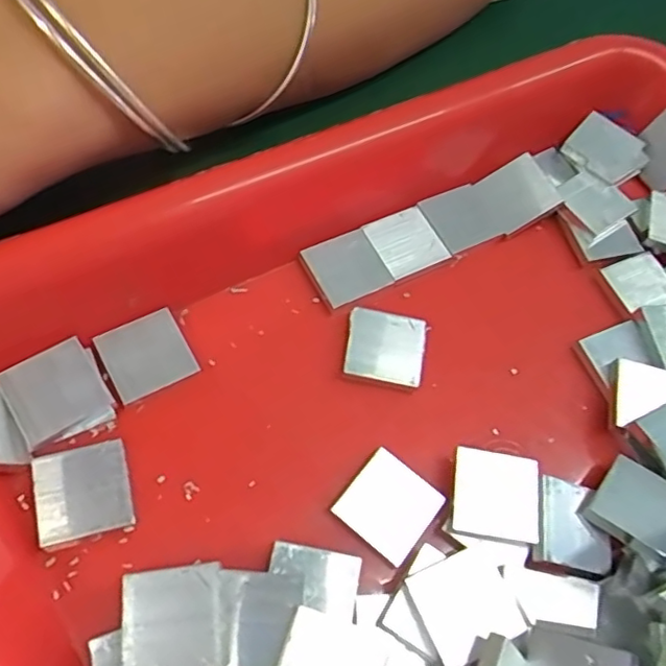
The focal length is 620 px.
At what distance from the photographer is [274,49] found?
6.80 inches

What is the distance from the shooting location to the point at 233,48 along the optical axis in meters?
0.179

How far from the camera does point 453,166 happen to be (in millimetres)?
199

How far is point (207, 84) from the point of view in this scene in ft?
0.613

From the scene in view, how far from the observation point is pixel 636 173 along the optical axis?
0.651ft

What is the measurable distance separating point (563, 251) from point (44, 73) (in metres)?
0.148

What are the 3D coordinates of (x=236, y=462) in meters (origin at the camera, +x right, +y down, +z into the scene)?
(-0.024, 0.032, 0.152)

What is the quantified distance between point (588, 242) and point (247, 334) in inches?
4.13

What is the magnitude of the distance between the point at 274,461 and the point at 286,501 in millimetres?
10

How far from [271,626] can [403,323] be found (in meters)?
0.082

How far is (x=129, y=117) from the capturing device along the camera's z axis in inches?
5.72

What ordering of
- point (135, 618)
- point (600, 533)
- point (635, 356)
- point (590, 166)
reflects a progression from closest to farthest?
point (135, 618) < point (600, 533) < point (635, 356) < point (590, 166)

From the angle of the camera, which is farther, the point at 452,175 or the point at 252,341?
the point at 452,175

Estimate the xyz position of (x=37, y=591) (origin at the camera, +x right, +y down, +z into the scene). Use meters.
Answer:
(-0.063, 0.055, 0.133)

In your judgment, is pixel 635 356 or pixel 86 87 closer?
pixel 86 87

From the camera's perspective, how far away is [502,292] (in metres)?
0.191

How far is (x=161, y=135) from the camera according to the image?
0.500 feet

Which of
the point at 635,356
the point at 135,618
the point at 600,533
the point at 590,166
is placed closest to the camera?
the point at 135,618

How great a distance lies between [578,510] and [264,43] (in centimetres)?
14.9

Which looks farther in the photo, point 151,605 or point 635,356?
point 635,356

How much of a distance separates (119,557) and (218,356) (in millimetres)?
53

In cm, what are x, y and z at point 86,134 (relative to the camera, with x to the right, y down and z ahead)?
(-5.7, -4.6, 14.4)

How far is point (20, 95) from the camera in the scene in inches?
5.25
